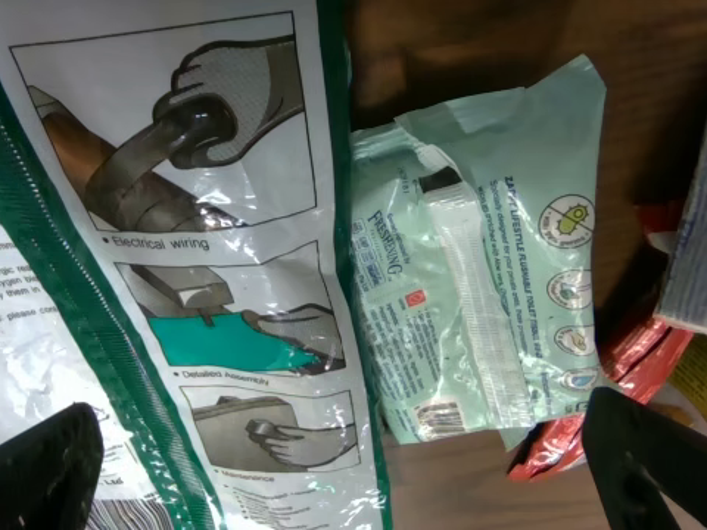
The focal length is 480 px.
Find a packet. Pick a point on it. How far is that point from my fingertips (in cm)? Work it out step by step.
Where the fingertips would meet: at (330, 438), depth ≈ 9.5 cm
Packet: at (475, 206), depth ≈ 11.2 cm
Ahead = object depth - fingertip depth = 11.2 - 9.5 = 1.7 cm
Right of the fingertips ≈ 3.4 cm
Down from the fingertips ≈ -4.8 cm
Straight-line distance = √(ahead² + right² + down²) = √(1.7² + 3.4² + (-4.8)²) = 6.1 cm
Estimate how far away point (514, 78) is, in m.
0.124
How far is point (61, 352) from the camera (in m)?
0.135
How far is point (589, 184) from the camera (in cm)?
10.6
